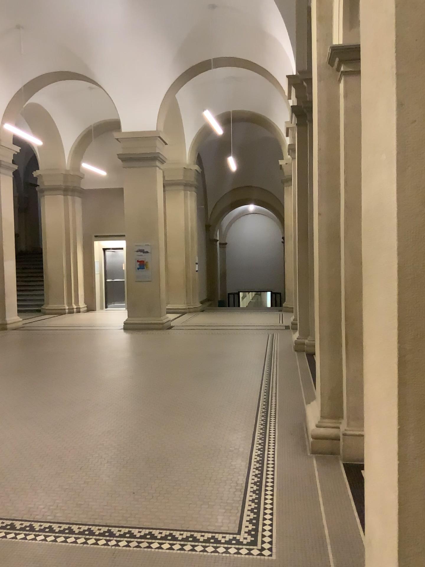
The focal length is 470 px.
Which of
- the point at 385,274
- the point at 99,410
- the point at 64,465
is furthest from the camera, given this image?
the point at 99,410

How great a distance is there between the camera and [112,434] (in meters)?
4.27

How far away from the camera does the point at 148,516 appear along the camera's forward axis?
291 cm

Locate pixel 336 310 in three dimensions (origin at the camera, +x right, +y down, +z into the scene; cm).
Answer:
(100, 26, 377)

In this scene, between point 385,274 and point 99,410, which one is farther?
point 99,410

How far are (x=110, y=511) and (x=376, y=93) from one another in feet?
9.17

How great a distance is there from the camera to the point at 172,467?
3.58 m

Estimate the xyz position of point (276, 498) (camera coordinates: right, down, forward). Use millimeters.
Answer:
(429, 1456, 3096)

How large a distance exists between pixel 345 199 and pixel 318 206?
1.03ft

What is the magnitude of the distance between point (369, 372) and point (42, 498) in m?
2.64

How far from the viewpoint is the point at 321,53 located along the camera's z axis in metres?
3.87

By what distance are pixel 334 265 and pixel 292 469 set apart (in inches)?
62.7

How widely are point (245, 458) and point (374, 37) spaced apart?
3109 mm

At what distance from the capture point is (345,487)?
3.19 m

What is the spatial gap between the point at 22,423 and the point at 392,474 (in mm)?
4051

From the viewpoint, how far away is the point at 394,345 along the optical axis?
4.44 feet

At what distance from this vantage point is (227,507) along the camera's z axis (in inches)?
118

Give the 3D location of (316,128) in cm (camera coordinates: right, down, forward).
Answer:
(87, -124, 391)

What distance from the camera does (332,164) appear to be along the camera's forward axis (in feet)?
12.3

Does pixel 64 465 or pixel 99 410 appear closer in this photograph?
pixel 64 465

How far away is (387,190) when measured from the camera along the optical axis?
135cm

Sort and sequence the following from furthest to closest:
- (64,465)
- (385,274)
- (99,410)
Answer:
(99,410) > (64,465) > (385,274)
